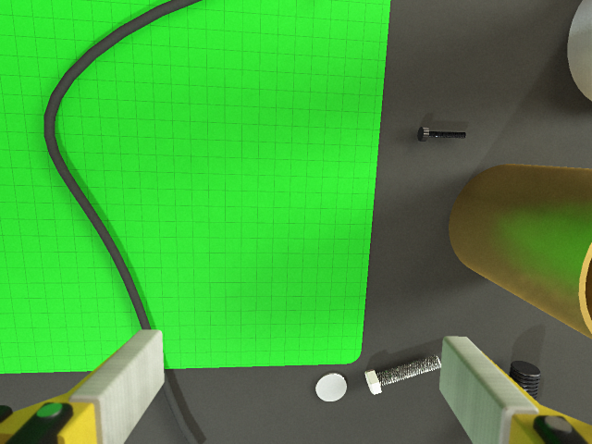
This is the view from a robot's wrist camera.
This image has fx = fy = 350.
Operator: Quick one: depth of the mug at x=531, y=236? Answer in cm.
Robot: Close to 17.6 cm.
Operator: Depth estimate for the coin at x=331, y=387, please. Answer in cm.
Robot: The camera is 26.7 cm from the coin at x=331, y=387.
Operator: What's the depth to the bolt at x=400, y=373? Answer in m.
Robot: 0.260 m from the camera.
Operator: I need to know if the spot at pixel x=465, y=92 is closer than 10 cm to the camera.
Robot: nope
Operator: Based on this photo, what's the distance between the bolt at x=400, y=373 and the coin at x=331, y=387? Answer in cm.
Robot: My estimate is 5.3 cm.
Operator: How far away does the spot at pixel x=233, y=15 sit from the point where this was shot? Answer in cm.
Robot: 20.7 cm, roughly.
